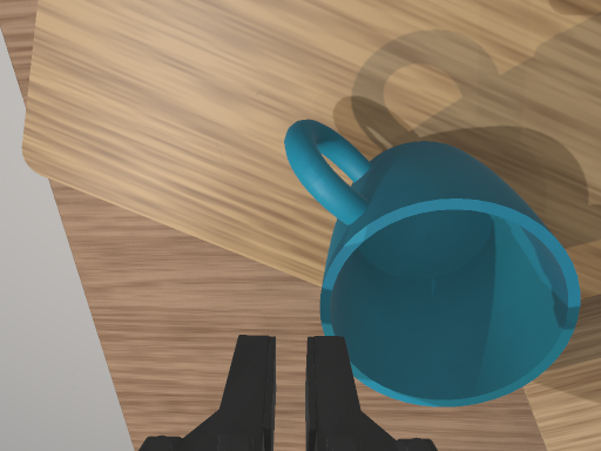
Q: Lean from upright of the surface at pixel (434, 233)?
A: 90 degrees
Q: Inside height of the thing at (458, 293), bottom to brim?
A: 6.8 centimetres
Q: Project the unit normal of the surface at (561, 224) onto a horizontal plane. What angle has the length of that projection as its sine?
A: 0 degrees
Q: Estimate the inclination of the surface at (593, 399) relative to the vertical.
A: 90 degrees
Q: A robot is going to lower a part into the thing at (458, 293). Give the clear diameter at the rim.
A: 6.8 centimetres
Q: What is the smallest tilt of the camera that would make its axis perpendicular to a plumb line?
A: 63 degrees
